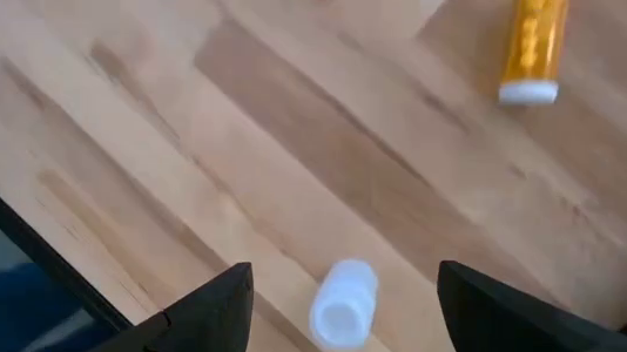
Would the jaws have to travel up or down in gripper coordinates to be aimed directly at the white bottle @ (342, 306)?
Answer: down
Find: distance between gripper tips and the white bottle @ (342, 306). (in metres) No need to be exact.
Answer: 0.09m
